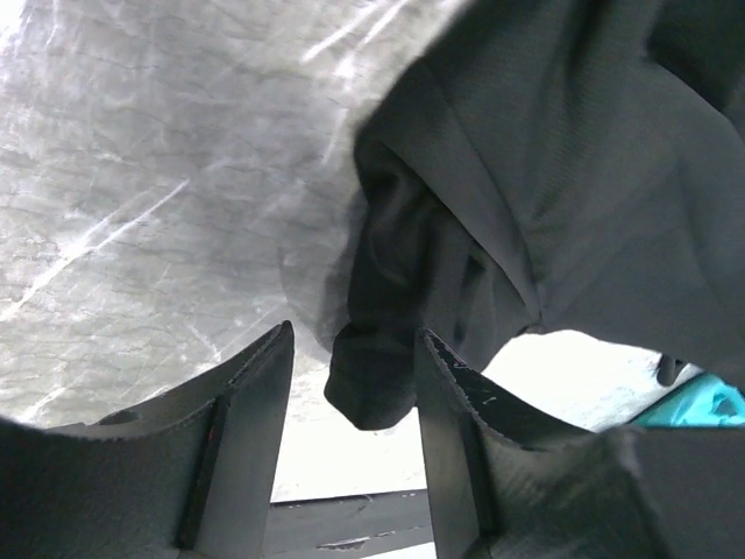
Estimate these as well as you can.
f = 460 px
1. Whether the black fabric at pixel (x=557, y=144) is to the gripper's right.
Yes
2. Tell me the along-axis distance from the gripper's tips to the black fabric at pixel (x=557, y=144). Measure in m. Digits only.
0.047
